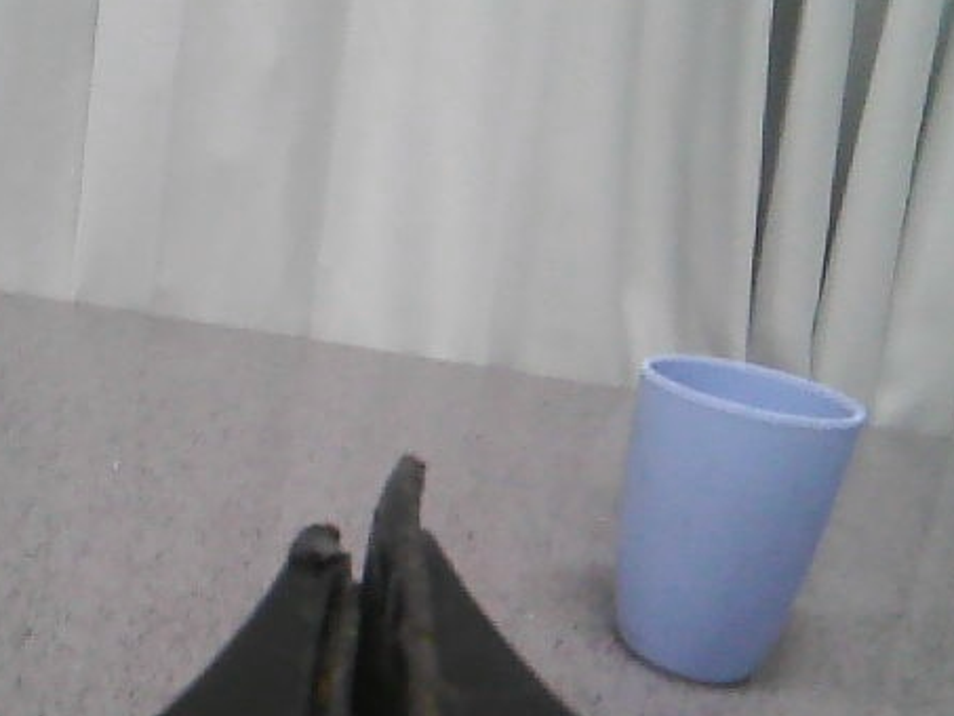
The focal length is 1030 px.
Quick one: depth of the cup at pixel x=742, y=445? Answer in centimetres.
34.9cm

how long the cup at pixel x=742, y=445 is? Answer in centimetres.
12.5cm

